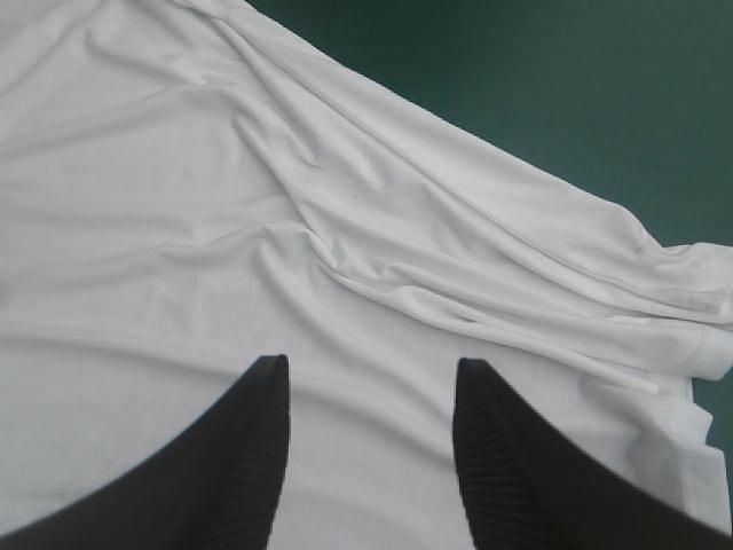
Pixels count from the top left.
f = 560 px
<question>how far is point (526, 385) from the creased white T-shirt at (172, 229) in real life</question>
<answer>25.5 cm.</answer>
<question>what depth is the creased white T-shirt at (172, 229) at</question>
<answer>39.2 cm.</answer>
<question>what depth is point (356, 186) at</question>
<answer>40.1 cm.</answer>
<question>how far point (657, 177) from point (663, 42)</question>
<answer>11.1 cm.</answer>
<question>Tell me the distance between point (664, 139) and point (48, 327).</question>
<answer>43.2 cm.</answer>
<question>Straight-line distance, point (649, 439) to point (356, 186)?</question>
<answer>24.0 cm.</answer>
<question>Where along the depth axis is point (664, 139), counting from the camera?</question>
<answer>39.3 cm.</answer>
<question>How far back from the lens is point (649, 439)?</question>
<answer>32.5 cm.</answer>
